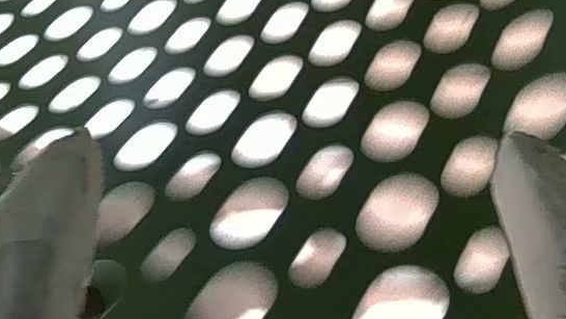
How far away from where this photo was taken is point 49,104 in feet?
0.73

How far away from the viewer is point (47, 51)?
0.25m

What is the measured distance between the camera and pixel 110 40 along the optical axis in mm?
248

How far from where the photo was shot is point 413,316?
6.34 inches
